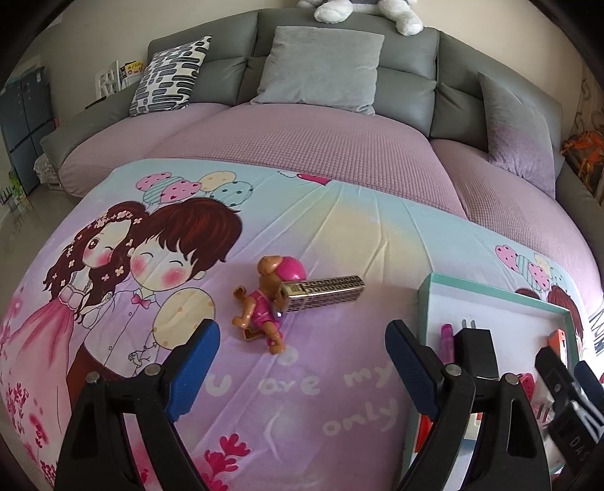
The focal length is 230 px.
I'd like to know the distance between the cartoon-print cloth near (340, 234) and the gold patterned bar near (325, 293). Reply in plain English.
Roughly 10.0 cm in a straight line.
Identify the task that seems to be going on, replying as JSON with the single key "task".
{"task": "picking up or sorting small items on a cloth-covered table"}
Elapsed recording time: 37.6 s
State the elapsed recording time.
37.6 s
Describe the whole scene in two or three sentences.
A gripper with two dark jaws reaches over a table covered by a pastel cloth printed with a cartoon couple. A small toy figure and a gold patterned bar lie in the middle of the cloth, and a tray of assorted small items sits on the right. Behind the table is a grey sofa with pink seat covers and several cushions.
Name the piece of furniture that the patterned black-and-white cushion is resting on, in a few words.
The sofa
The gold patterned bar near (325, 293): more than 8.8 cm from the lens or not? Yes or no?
Yes
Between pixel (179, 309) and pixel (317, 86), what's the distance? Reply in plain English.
I'd say 71.9 cm.
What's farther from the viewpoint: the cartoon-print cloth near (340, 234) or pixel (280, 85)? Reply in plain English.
Pixel (280, 85) is the more distant one.
